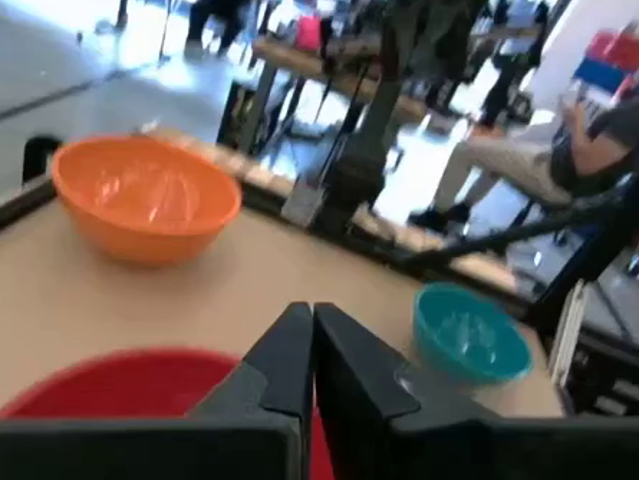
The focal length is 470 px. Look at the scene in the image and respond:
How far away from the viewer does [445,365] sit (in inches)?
21.64

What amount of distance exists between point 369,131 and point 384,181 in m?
0.082

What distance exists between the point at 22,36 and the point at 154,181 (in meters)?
4.171

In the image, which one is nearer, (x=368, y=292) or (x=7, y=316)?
(x=7, y=316)

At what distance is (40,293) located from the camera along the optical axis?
467mm

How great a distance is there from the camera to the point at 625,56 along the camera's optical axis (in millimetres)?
3085

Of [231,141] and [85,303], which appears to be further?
[231,141]

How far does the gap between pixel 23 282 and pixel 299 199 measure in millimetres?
465

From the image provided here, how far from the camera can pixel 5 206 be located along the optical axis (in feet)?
1.767

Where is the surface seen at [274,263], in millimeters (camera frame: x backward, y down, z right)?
(-684, 35, -68)

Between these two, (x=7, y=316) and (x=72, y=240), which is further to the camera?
(x=72, y=240)

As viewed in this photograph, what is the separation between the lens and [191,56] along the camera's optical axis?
4.928 metres

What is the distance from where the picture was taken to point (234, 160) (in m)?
0.909

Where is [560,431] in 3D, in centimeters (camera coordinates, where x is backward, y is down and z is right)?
(-3.7, 1.4, 1.8)

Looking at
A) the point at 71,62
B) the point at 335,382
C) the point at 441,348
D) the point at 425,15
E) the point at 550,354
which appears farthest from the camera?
the point at 71,62

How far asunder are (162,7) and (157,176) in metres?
4.784

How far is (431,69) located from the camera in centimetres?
43.5

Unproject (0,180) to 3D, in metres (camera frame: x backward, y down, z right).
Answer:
(-1.997, -0.278, -1.479)

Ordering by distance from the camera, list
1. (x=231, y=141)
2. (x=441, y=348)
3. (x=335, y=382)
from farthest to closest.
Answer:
(x=231, y=141), (x=441, y=348), (x=335, y=382)

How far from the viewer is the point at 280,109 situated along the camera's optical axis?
2854 millimetres

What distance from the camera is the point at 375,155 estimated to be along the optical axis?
72.1cm

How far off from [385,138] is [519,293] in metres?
0.323

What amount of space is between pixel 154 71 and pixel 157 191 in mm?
3993
